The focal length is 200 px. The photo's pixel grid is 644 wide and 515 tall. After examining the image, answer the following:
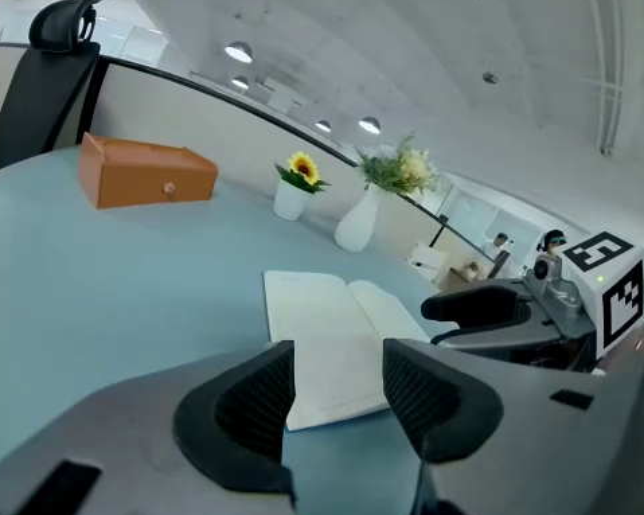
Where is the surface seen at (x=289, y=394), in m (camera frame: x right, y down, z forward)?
(-0.017, 0.069, 0.092)

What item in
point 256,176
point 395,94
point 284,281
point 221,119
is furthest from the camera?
point 395,94

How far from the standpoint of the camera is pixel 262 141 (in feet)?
1.994

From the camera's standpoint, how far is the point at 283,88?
475.0 centimetres

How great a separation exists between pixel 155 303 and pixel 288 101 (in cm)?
674.6

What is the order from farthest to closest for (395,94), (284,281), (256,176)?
(395,94), (256,176), (284,281)

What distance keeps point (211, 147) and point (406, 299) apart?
28.66 inches

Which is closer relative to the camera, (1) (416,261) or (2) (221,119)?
(2) (221,119)

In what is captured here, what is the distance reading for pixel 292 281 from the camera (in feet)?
0.983

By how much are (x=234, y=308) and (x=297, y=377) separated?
10.2 centimetres

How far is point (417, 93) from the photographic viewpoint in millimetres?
3296

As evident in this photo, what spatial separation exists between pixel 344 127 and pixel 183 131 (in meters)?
5.939

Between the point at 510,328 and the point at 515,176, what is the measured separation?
3954 millimetres

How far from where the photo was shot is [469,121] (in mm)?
2986

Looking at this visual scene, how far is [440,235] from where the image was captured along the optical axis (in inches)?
50.43

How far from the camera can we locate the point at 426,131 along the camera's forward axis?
379.9cm

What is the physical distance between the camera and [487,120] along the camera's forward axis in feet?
8.793

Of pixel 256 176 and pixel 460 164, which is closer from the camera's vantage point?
pixel 256 176

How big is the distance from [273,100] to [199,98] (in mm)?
6114

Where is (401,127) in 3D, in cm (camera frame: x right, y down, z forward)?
(198.9, -331.8, 434.3)

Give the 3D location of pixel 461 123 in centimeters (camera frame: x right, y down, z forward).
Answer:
(285.9, -276.0, 312.1)

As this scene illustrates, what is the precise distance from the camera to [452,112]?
129.48 inches

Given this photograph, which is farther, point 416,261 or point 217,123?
point 416,261
